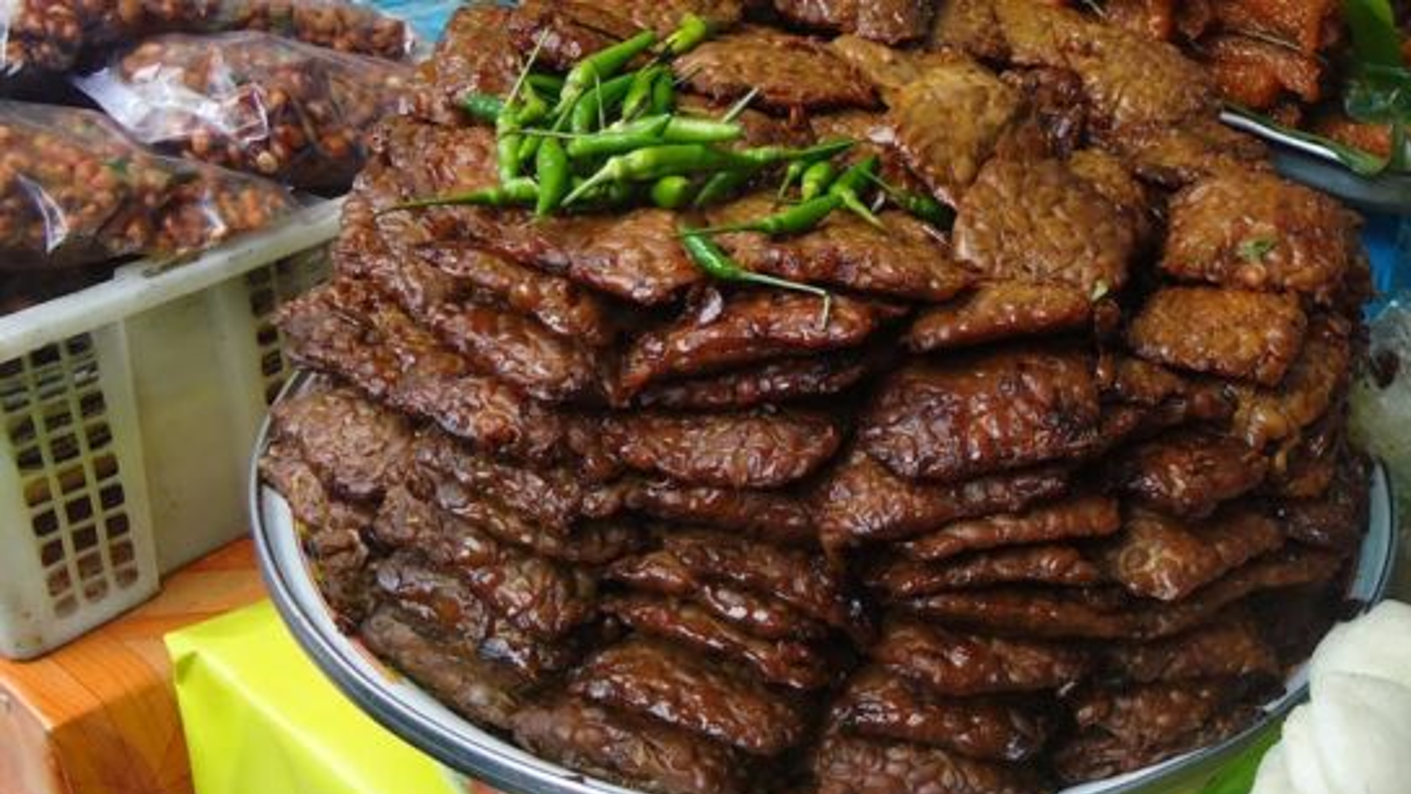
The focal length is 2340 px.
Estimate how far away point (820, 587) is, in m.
0.828
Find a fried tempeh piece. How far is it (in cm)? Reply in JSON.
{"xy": [413, 372], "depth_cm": 85.6}
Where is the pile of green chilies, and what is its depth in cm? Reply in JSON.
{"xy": [662, 154], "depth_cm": 85.7}
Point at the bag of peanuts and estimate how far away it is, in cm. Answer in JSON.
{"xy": [252, 102], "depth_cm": 124.4}
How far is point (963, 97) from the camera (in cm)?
91.6
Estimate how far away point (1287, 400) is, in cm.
86.7
